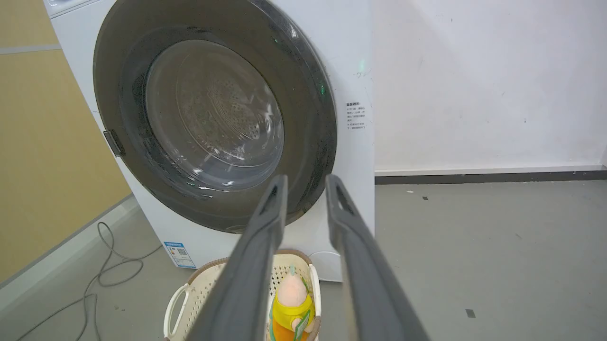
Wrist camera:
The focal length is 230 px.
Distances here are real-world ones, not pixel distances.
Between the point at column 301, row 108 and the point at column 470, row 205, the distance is 80 cm.
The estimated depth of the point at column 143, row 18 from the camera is 36 cm.
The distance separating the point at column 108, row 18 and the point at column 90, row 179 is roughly 91 cm.
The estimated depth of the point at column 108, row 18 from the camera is 37 cm.
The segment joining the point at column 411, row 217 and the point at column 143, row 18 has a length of 89 cm.
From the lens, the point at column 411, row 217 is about 82 cm away.
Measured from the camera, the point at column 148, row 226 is 103 cm away.
